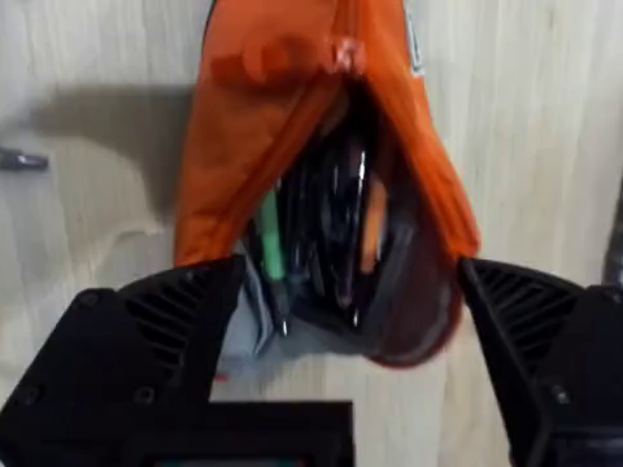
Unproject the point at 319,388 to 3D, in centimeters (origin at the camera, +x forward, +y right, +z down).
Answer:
(32.1, 0.6, 10.4)

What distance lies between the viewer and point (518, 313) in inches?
5.51

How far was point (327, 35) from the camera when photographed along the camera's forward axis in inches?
7.14

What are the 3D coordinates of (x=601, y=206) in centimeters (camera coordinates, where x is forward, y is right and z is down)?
(34.2, 21.8, -2.0)

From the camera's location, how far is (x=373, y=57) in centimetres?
18.3

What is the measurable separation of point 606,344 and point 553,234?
0.245 m

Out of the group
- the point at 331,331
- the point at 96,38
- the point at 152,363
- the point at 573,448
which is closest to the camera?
the point at 573,448

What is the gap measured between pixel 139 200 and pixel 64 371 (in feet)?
0.492

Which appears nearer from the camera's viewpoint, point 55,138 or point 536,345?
point 536,345

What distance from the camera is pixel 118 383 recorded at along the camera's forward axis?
113 mm

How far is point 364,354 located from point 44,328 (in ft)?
0.558

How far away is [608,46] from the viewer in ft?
0.994

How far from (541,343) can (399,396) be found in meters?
0.234

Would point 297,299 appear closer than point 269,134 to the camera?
No

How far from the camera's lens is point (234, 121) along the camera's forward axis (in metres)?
0.213

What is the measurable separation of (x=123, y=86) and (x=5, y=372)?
164 mm

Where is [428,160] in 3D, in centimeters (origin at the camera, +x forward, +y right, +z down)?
(20.1, 5.1, -3.2)

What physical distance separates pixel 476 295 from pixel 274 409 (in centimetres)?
9.0

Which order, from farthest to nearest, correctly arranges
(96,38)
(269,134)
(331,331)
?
(331,331)
(96,38)
(269,134)

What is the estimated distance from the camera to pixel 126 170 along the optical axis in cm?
25.0

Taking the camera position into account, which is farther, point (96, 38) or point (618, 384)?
point (96, 38)

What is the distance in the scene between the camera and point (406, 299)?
230 mm

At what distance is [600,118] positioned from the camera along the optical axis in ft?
1.044
